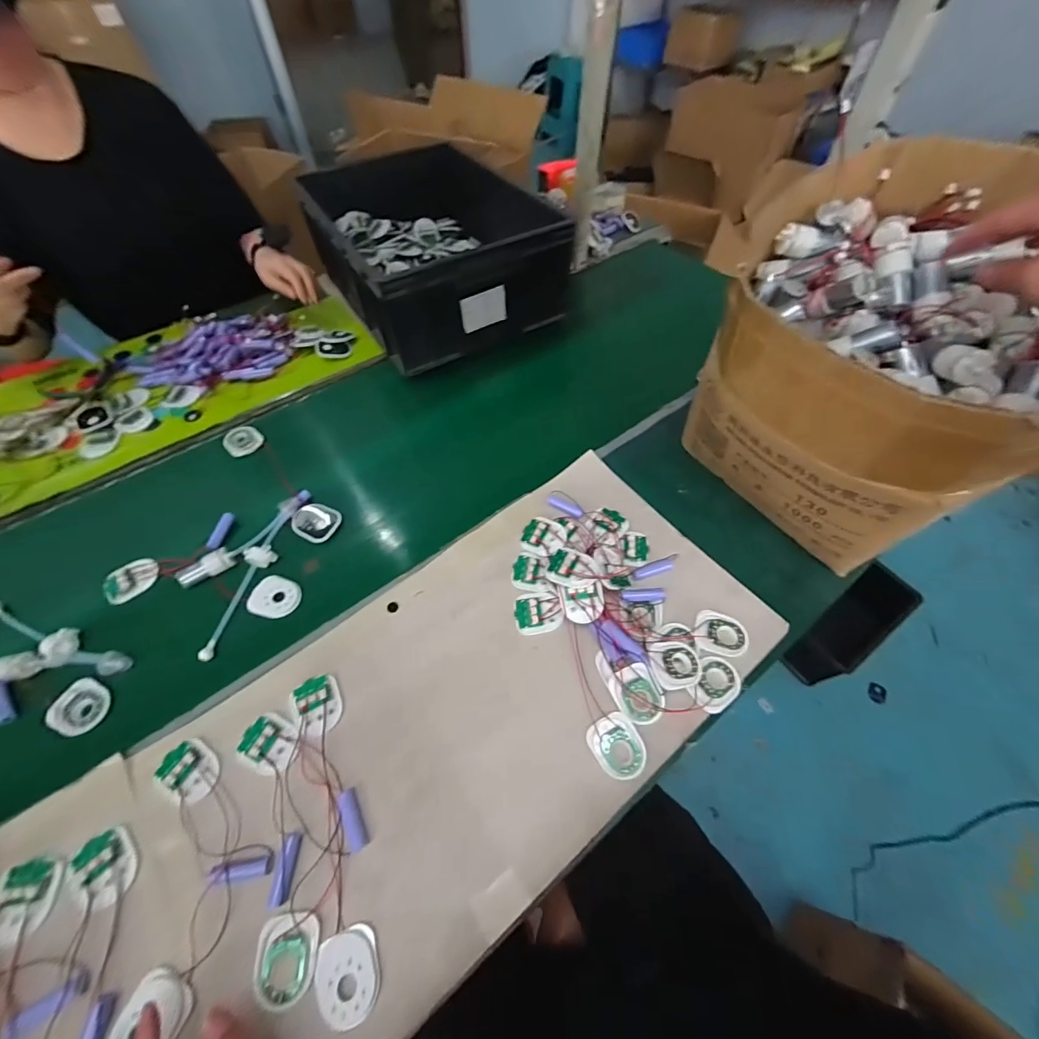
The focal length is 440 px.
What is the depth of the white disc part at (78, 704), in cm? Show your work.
Endpoints: (104, 684), (55, 733)
Real span ~ 7.4 cm
Span in pixels = sqrt((104 - 55)**2 + (733 - 684)**2) = 69 px
Distance from the camera = focal length * real span / span in pixels = 440 * 7.4 / 69 = 47.2 cm
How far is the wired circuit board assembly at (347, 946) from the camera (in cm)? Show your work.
Endpoints: (323, 674), (352, 1029)
Real span ~ 32.5 cm
Span in pixels = sqrt((352 - 323)**2 + (1029 - 674)**2) = 356 px
Distance from the camera = focal length * real span / span in pixels = 440 * 32.5 / 356 = 40.2 cm
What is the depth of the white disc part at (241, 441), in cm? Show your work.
Endpoints: (221, 441), (265, 441)
Real span ~ 6.7 cm
Span in pixels = 265 - 221 = 44 px
Distance from the camera = focal length * real span / span in pixels = 440 * 6.7 / 44 = 67.0 cm
